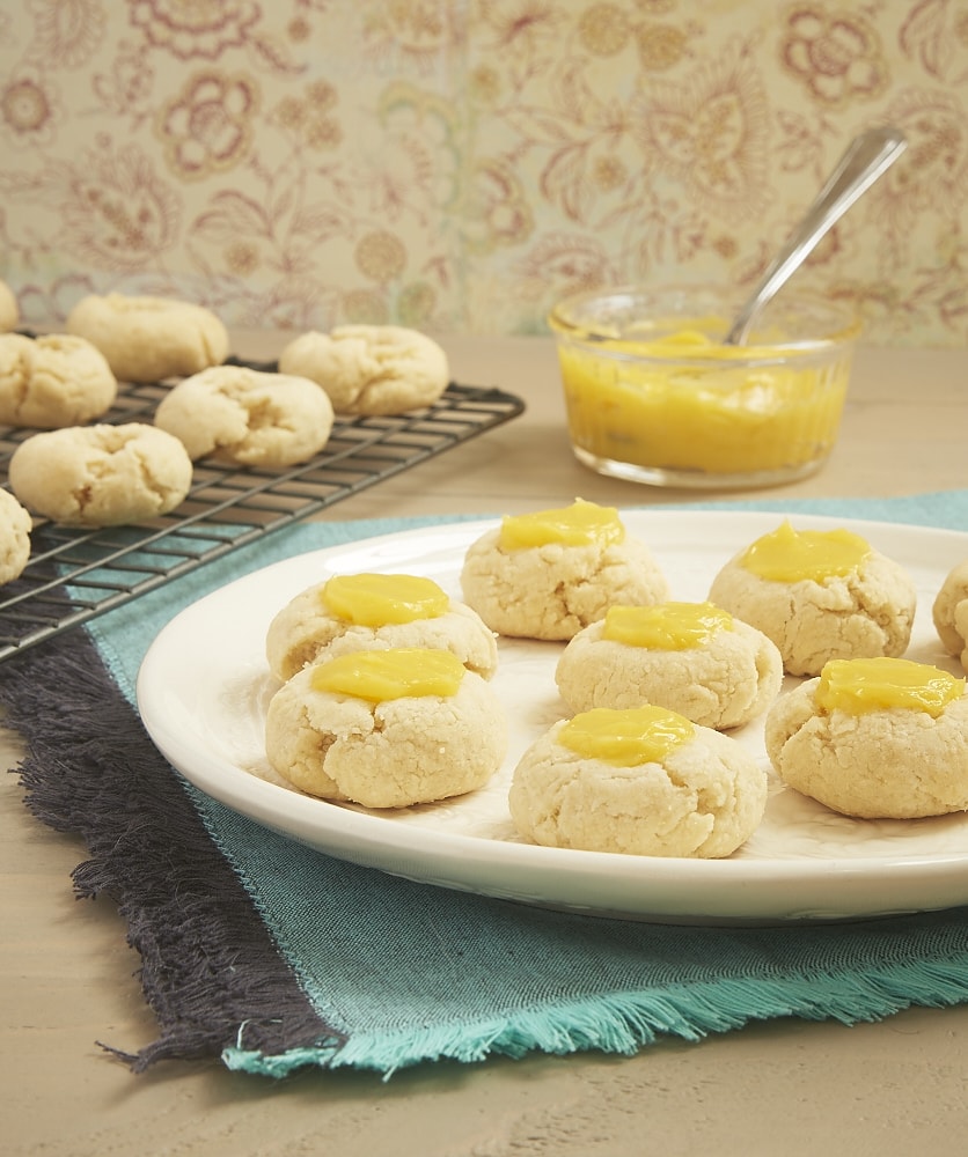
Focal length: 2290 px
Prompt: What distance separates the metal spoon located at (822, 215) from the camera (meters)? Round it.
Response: Maybe 0.77 m.

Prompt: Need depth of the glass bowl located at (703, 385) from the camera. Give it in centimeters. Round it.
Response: Estimated at 73 cm.

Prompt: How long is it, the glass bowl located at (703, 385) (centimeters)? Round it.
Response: Roughly 9 cm at its longest.

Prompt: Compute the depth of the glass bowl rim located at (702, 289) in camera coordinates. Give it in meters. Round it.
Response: Somewhere near 0.82 m.

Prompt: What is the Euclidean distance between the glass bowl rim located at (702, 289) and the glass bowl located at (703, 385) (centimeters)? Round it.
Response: Approximately 10 cm.

